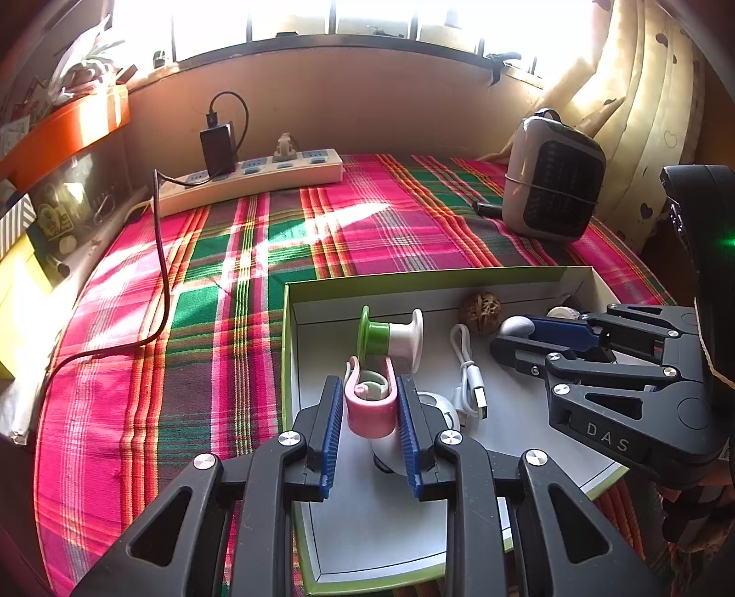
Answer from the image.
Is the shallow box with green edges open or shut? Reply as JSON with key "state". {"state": "open"}
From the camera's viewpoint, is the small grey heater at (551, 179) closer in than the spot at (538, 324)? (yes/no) No.
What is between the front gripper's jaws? A pink curved plastic piece
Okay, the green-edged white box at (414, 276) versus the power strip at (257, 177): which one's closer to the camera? green-edged white box
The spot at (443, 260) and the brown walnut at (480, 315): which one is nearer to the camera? brown walnut at (480, 315)
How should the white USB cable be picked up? Gently, without pulling or kinking it
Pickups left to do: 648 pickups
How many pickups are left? There are 648 pickups left to do.
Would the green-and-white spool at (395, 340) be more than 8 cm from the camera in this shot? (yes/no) Yes.
